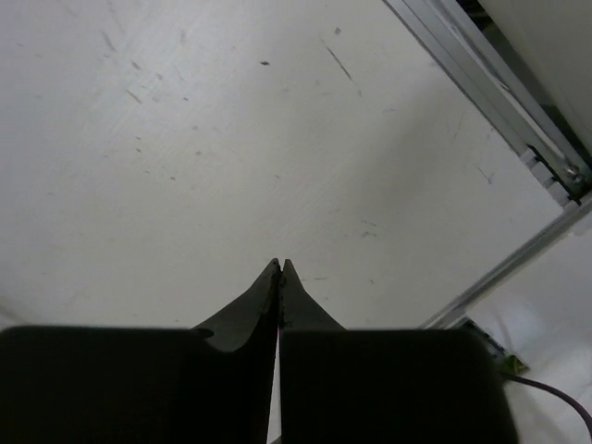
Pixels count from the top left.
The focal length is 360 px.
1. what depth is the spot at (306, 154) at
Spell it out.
Thirteen inches
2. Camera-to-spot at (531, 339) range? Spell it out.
Sixteen inches
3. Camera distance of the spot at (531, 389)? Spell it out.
Seventeen inches
